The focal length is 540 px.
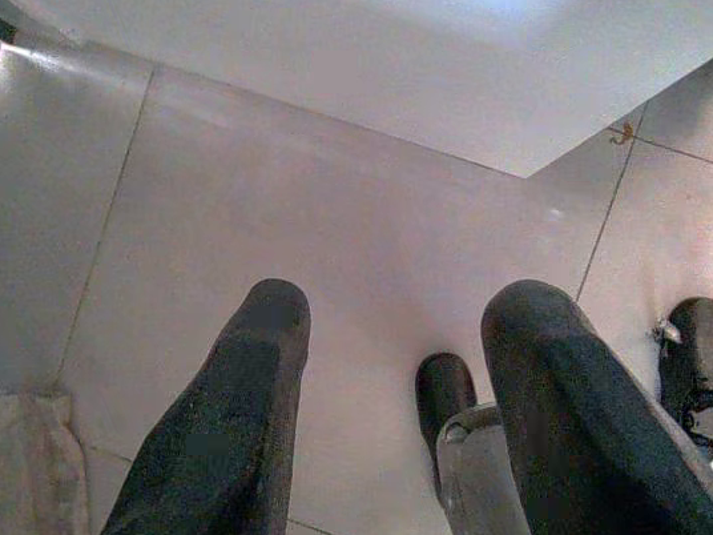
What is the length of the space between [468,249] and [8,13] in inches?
24.41

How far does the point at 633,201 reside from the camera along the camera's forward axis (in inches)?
24.97

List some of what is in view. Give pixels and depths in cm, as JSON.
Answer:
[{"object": "floor", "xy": [331, 233], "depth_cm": 65.6}]

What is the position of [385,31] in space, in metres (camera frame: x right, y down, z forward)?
(0.019, -0.160, 0.371)

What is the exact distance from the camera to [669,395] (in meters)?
0.609

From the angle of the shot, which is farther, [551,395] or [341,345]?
[341,345]

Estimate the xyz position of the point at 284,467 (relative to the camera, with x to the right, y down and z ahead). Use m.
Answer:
(-0.010, 0.028, 0.076)

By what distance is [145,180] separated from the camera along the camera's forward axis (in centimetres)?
67.7

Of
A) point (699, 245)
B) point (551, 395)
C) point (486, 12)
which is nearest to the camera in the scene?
point (551, 395)

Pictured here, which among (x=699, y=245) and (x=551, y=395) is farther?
(x=699, y=245)

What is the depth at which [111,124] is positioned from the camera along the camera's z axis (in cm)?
68.3

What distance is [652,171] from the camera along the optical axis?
63.4 cm

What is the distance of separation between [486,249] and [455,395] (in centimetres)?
17.5

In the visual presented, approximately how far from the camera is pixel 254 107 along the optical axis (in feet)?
2.189

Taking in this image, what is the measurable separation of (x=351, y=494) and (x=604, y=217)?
445mm

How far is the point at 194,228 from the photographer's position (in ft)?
2.200

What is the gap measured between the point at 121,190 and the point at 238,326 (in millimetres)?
665

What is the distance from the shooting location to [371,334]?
0.648m
